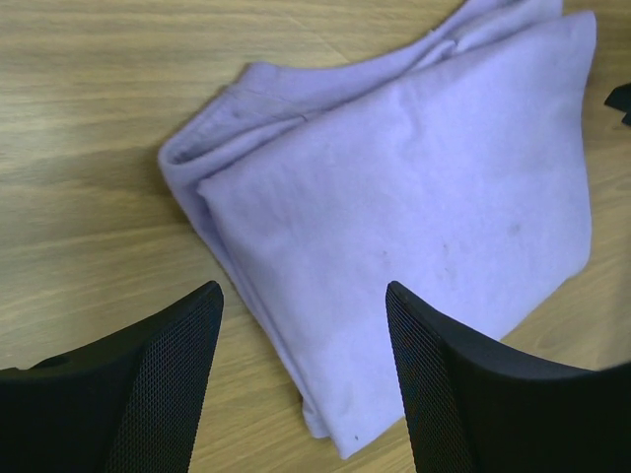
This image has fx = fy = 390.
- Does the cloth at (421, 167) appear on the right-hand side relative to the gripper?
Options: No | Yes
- Yes
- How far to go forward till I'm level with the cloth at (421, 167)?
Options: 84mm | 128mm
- 84mm
